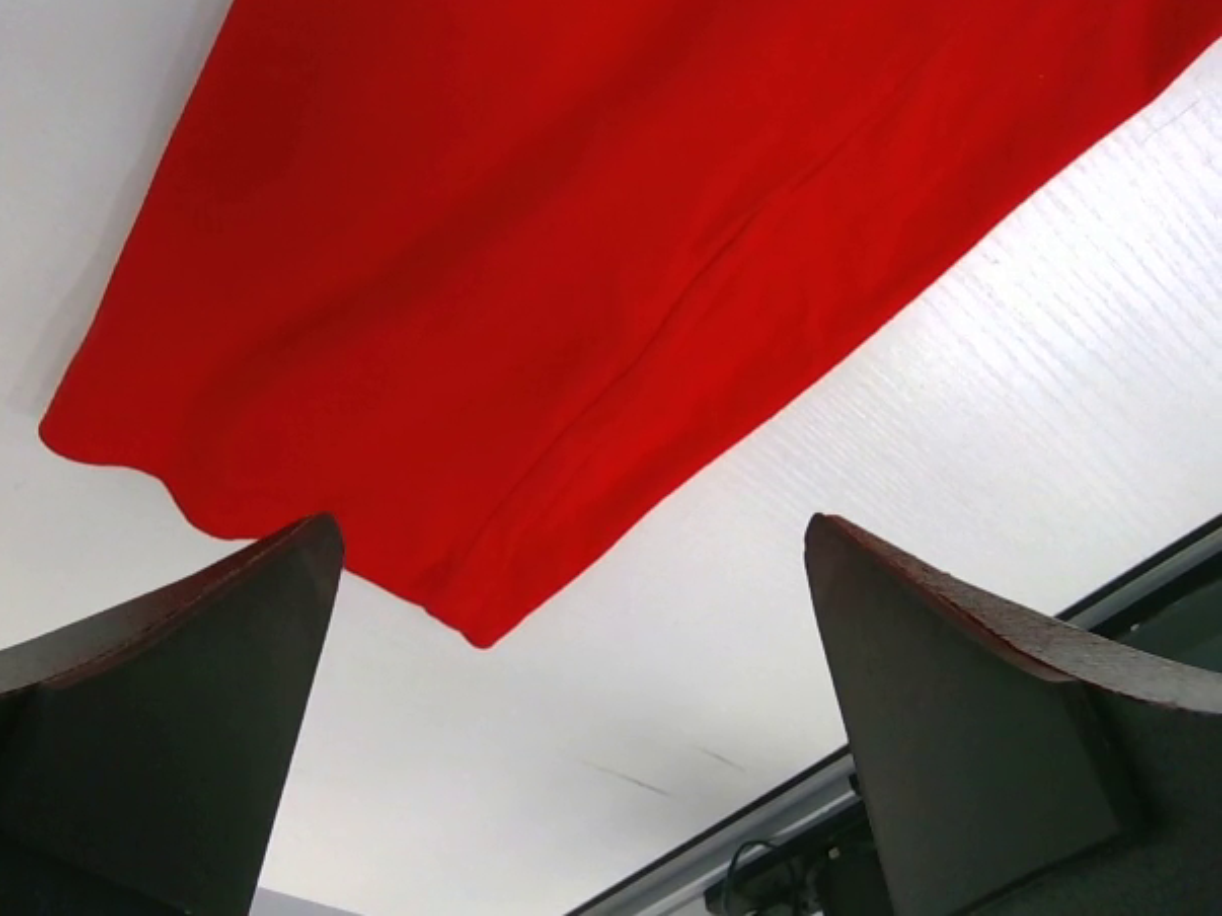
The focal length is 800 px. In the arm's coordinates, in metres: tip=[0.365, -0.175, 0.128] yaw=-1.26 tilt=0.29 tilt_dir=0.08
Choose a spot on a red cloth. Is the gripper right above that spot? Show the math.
Red cloth: pixel (507, 221)
Going straight down, the gripper lands at: (548, 291)
Gap right in the picture ≈ -0.011 m
Gap up in the picture ≈ 0.021 m
Picture right, in the arm's axes = (cos(yaw), sin(yaw)) = (cos(-1.26), sin(-1.26)) = (0.306, -0.952)
Picture up, in the arm's axes = (-sin(yaw), cos(yaw)) = (0.952, 0.306)
Move = gap right · picture right + gap up · picture up = -0.011 · (0.306, -0.952) + 0.021 · (0.952, 0.306) = (0.017, 0.017) m
Goal = tip + move = (0.365, -0.175) + (0.017, 0.017) = (0.382, -0.158) m
Distance to move = √(0.017² + 0.017²) = 0.024 m
Lined up (within 0.02 m)? 0.024 ≥ 0.02, so no
